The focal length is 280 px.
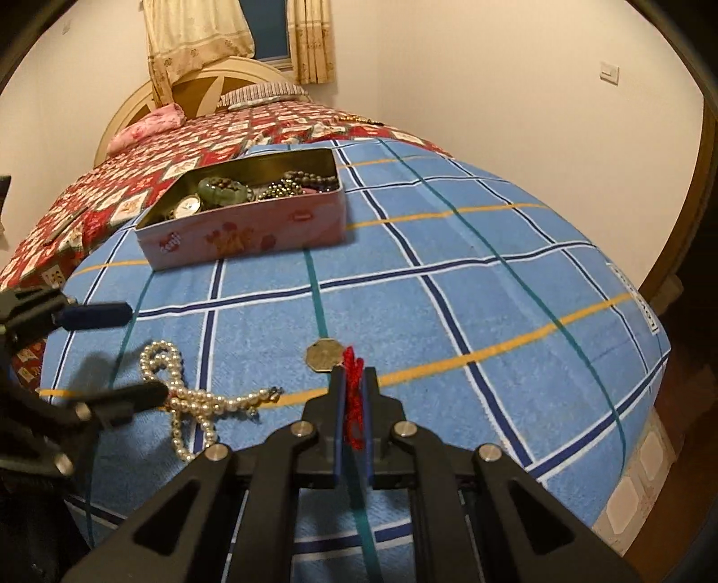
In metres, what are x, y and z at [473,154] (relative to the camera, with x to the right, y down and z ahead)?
(0.703, -0.867, 1.284)

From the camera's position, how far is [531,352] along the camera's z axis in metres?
0.143

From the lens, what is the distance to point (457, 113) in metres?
1.238

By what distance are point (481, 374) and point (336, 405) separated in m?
0.092

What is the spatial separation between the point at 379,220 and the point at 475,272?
104 mm

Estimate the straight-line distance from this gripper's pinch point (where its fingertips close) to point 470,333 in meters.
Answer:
0.081

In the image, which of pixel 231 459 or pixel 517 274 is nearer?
pixel 231 459

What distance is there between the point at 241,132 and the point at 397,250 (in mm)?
783

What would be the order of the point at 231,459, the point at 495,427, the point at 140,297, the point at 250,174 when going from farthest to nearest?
the point at 250,174, the point at 140,297, the point at 495,427, the point at 231,459

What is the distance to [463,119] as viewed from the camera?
1221 mm

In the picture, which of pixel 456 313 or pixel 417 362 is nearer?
pixel 417 362

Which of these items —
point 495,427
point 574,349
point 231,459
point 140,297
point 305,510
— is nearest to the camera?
point 231,459

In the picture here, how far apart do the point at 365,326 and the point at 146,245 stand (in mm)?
209

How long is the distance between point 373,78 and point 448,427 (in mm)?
2726

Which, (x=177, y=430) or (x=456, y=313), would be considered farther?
(x=456, y=313)

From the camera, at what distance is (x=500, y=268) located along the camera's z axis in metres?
0.198

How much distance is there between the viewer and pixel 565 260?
0.646ft

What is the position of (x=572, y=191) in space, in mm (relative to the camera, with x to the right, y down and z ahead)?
(940, -482, 800)

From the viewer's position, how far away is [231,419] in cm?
12.7

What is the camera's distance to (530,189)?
102.4 cm

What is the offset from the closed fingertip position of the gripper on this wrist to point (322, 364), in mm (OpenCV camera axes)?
(-17, -4, 21)

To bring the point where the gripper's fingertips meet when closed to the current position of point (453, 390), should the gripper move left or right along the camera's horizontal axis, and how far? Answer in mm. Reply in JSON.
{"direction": "right", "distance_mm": 54}

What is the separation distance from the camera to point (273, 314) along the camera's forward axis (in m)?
0.177

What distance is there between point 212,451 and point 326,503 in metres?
0.059

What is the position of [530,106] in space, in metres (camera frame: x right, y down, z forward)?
(0.816, -0.905, 0.790)

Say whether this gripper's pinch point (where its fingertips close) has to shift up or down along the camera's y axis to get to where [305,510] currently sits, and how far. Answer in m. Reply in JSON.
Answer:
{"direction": "down", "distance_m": 0.049}

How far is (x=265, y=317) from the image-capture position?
0.575 feet
